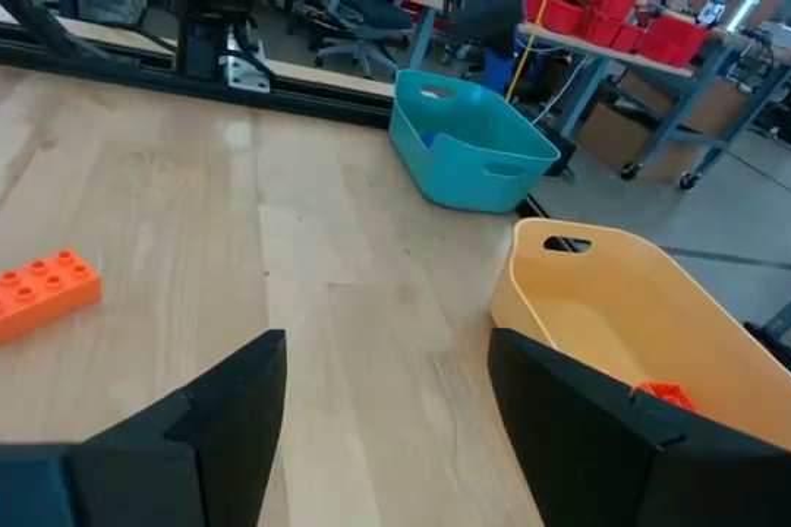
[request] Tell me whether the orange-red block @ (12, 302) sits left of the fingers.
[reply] Yes.
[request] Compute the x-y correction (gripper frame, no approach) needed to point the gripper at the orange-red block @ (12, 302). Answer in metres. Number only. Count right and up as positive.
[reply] -0.191, -0.053
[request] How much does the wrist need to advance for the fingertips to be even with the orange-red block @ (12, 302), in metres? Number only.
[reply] 0.136
